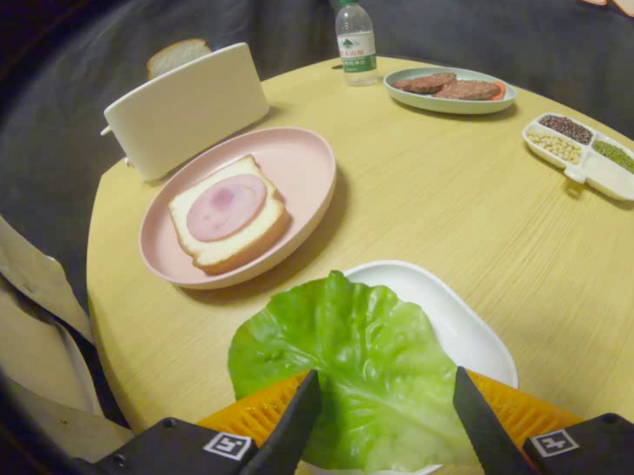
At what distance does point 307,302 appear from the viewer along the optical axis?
0.553 feet

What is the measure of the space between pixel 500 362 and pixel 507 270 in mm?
82

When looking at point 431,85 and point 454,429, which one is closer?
point 454,429

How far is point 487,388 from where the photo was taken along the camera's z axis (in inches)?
3.66

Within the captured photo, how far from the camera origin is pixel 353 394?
0.439ft

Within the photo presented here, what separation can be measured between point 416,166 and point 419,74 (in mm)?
305

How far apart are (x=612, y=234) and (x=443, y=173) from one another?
182 mm

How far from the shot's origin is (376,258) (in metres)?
0.213

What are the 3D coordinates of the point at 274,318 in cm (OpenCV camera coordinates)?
(-2.8, 5.7, 17.0)

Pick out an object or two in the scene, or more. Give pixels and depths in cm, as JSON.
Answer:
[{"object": "cream toaster", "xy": [185, 111], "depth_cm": 32.6}, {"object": "round wooden desk", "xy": [493, 227], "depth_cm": 19.6}, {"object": "white tray", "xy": [468, 323], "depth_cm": 14.8}, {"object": "green lettuce leaf", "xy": [346, 357], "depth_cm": 14.6}, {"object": "pink plate", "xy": [307, 167], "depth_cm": 28.5}]

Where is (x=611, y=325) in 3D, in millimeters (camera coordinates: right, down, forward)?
(203, 69, 109)

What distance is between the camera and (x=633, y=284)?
115 mm

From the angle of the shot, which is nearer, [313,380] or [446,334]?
[313,380]

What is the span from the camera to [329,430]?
4.81 inches

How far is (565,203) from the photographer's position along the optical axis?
0.610 feet

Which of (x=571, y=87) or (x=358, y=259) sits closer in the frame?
(x=358, y=259)

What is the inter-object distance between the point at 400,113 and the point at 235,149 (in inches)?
8.87

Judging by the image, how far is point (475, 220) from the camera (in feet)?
0.679
